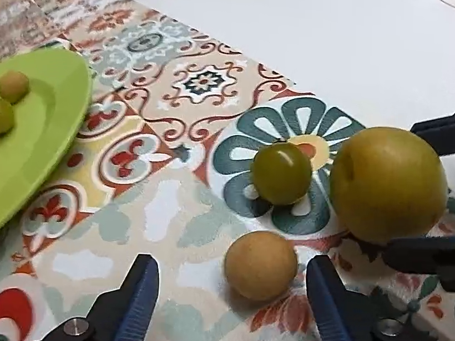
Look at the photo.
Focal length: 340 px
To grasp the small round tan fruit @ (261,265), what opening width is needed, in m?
0.028 meters
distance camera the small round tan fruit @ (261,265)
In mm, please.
119 millimeters
